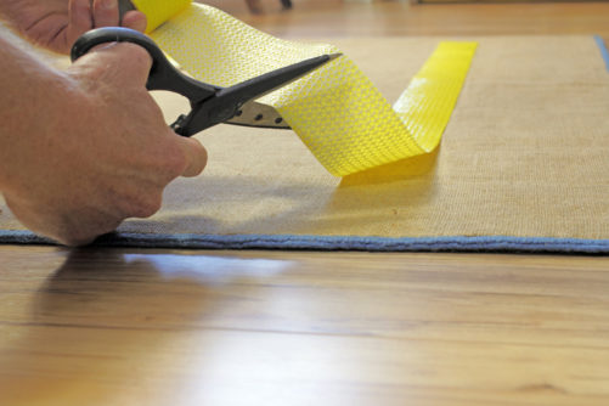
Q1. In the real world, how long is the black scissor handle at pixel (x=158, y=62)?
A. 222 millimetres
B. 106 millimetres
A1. B. 106 millimetres

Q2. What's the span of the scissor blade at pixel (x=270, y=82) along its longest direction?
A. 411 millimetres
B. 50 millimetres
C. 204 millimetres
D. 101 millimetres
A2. D. 101 millimetres

